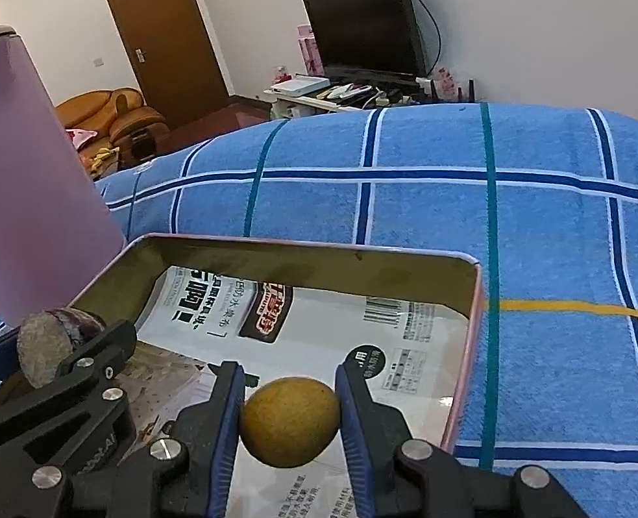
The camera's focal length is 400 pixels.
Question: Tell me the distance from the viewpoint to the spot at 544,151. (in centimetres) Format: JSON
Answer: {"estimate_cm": 21.1}

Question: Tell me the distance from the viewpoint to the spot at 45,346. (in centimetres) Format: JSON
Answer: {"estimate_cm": 13.8}

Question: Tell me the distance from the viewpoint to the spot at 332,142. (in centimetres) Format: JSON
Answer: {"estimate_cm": 27.0}

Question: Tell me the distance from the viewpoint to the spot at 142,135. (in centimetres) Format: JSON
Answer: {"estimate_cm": 278.6}

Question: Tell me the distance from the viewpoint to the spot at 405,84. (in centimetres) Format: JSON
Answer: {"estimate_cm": 152.5}

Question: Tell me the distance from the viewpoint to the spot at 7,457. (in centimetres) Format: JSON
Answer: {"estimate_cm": 7.1}

